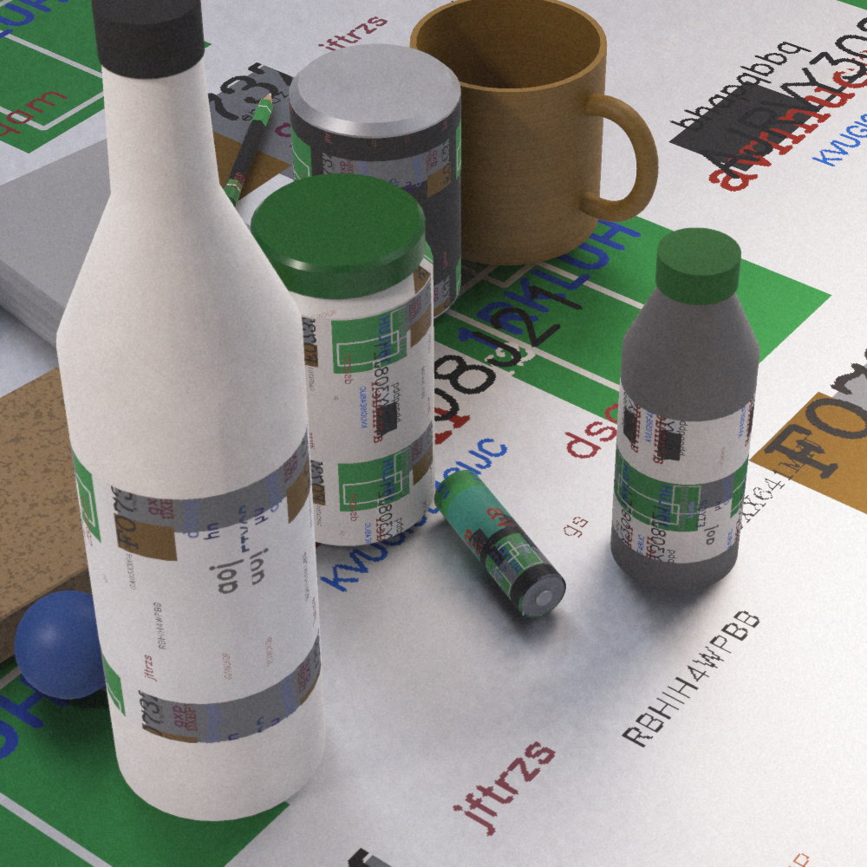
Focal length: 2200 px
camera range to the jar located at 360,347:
808 millimeters.
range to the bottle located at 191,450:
661 millimeters.
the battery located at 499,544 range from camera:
849 millimeters.
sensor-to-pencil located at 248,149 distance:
1091 millimeters.
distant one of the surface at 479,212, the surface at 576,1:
The surface at 576,1.
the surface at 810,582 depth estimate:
860 millimeters.
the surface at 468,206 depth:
1010 millimeters.
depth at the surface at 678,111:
1131 millimeters.
